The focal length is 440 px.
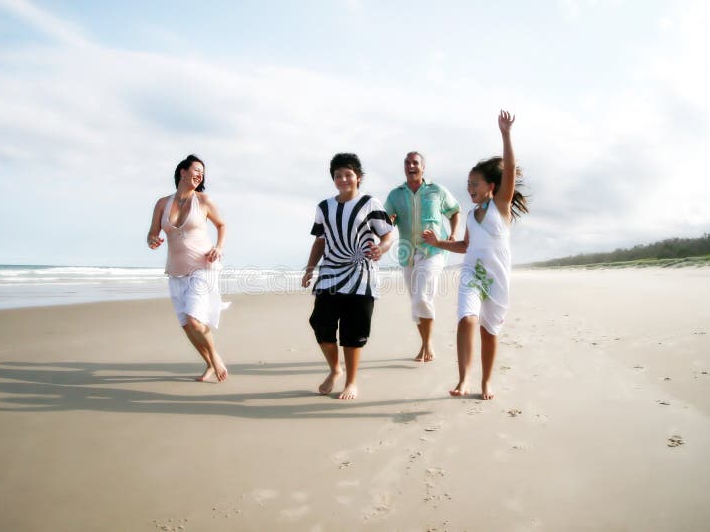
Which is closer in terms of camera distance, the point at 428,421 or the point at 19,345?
the point at 428,421

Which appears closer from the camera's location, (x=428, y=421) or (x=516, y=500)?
(x=516, y=500)

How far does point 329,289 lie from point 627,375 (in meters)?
2.69

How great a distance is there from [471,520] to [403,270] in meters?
3.32

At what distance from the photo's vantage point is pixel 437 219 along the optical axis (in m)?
4.82

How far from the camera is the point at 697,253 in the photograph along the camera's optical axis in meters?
28.3

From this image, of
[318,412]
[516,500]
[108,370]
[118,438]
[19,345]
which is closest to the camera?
[516,500]

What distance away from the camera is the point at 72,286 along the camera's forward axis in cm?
1504

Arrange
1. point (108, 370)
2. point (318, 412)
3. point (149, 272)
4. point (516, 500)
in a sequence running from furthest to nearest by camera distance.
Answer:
point (149, 272)
point (108, 370)
point (318, 412)
point (516, 500)

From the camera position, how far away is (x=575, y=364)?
4331 millimetres

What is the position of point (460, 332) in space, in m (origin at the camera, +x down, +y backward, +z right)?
(0.51, -3.44, 0.81)

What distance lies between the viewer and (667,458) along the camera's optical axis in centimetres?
239

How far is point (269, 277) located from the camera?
21066mm

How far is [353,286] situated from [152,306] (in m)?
7.35

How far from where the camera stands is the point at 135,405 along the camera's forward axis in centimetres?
327

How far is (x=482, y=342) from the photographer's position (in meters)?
3.49

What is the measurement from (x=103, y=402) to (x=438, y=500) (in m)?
2.65

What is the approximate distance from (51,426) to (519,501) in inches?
112

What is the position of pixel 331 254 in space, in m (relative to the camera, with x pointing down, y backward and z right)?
(-0.09, -3.57, -0.19)

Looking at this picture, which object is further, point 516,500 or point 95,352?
point 95,352

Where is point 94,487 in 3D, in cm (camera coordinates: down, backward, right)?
(107, -209, -126)

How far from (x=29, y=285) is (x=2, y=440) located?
50.9 ft

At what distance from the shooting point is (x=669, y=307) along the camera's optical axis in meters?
7.20
